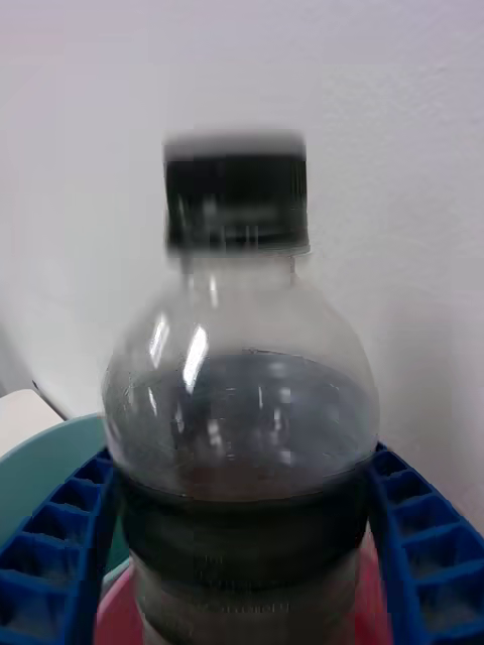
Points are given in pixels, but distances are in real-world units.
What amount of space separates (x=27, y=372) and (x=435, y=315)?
77.4cm

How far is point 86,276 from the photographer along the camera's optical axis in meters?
0.364

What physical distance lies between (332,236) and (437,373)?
6.8 centimetres

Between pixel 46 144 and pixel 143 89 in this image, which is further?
pixel 46 144

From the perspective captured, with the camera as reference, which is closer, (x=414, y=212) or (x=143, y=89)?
(x=414, y=212)

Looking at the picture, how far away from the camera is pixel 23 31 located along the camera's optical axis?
270 millimetres

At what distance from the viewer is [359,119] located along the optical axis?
135 mm

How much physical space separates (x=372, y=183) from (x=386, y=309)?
48mm

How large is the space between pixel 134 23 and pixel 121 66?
0.079 ft

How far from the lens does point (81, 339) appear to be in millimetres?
442

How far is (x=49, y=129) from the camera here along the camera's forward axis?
0.300 m

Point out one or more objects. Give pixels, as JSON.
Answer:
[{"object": "PET bottle", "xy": [243, 443]}]

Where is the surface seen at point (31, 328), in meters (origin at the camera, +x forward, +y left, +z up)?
(0.573, 0.300, -0.004)

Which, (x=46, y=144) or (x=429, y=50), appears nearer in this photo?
(x=429, y=50)

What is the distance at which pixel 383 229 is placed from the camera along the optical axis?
144 millimetres

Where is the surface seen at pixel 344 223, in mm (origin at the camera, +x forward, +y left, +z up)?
(155, -42, 40)

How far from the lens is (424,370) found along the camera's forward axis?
6.14 inches

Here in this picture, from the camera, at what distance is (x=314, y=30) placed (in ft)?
0.438
